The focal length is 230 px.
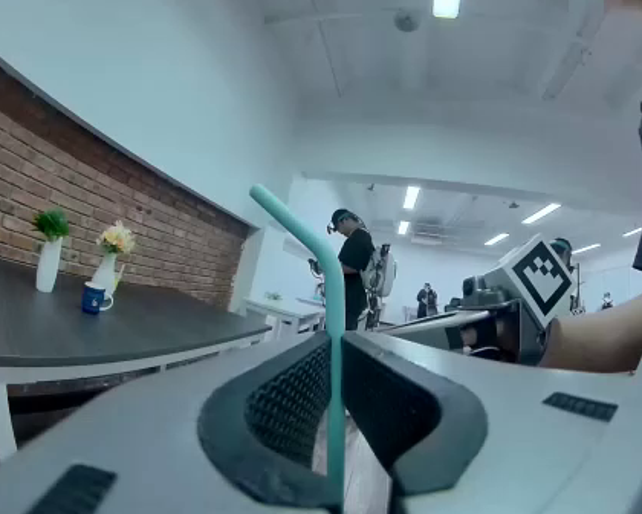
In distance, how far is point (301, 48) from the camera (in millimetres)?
1718

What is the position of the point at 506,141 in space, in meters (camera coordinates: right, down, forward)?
(1.795, -1.067, 1.648)

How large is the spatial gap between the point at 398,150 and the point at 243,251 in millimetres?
1783

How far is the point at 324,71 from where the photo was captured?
199.3 centimetres

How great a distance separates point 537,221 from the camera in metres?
3.496

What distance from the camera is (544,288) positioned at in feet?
0.512

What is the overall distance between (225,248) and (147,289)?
833mm

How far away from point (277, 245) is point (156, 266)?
1.236 metres

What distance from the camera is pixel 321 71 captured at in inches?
78.64

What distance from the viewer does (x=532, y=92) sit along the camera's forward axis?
5.016ft

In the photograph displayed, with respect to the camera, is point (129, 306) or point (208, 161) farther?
point (208, 161)

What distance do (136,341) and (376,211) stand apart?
503.7 cm

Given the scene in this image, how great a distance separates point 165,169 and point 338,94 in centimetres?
209.8

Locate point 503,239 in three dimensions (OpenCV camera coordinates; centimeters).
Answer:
(435.2, -29.9, 458.3)

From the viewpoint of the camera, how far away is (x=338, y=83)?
2.151 m

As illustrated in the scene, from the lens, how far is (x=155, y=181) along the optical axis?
1.202 m

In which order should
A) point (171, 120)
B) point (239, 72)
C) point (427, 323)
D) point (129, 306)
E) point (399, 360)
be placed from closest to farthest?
point (399, 360), point (427, 323), point (129, 306), point (171, 120), point (239, 72)

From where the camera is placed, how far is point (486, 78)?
63.64 inches

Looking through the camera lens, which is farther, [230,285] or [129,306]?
[230,285]

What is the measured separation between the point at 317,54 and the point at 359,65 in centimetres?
46.4

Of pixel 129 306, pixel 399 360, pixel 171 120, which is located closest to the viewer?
pixel 399 360

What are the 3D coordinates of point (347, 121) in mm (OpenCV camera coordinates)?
(277, -1452, 2200)

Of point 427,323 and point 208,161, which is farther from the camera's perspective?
point 208,161
